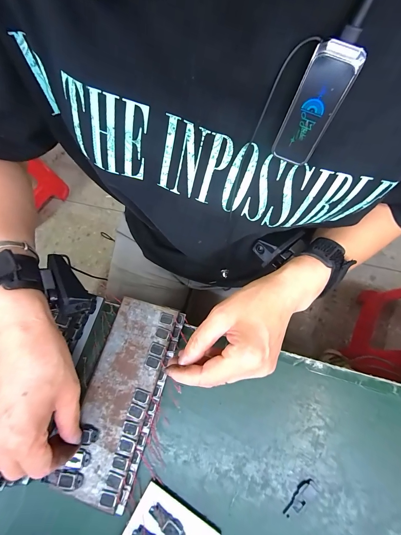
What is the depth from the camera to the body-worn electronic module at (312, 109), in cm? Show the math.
Opposite edges: (346, 41), (290, 163)
True size across the view ≈ 8.2 cm
Size in pixels = √((346 - 290)² + (163 - 41)²) = 134 px
Focal length ≈ 250 px
Distance from the camera = focal length × true size / size in pixels = 250 × 8.2 / 134 = 15.3 cm
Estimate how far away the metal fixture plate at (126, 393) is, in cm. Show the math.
Opposite edges: (160, 307), (89, 505)
True size across the view ≈ 23.1 cm
Size in pixels = √((160 - 89)² + (505 - 307)²) = 210 px
Distance from the camera = focal length × true size / size in pixels = 250 × 23.1 / 210 = 27.5 cm
